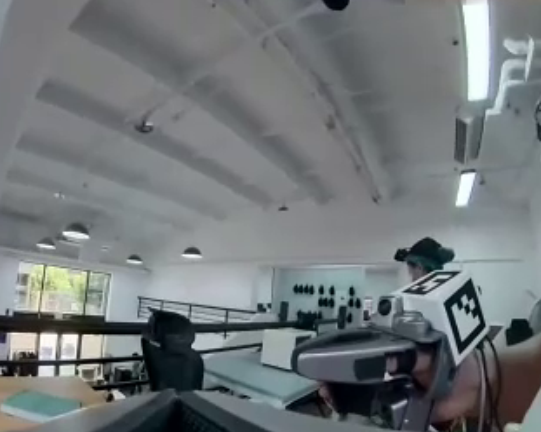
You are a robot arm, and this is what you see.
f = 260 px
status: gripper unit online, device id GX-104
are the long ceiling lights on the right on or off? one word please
on
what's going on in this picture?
someone in a dark cap is holding a gripper device with black and white markers on it in a bright, white-walled room with tables and a railing.
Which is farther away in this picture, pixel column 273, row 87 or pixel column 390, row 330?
pixel column 273, row 87
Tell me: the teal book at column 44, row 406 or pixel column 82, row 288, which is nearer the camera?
teal book at column 44, row 406
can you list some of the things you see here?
office chair, tables, hanging lamps, railing, person, gripper device
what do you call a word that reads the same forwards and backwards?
a palindrome
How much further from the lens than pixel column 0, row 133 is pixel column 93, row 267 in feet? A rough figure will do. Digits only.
12
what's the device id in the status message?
the device id is GX-104.
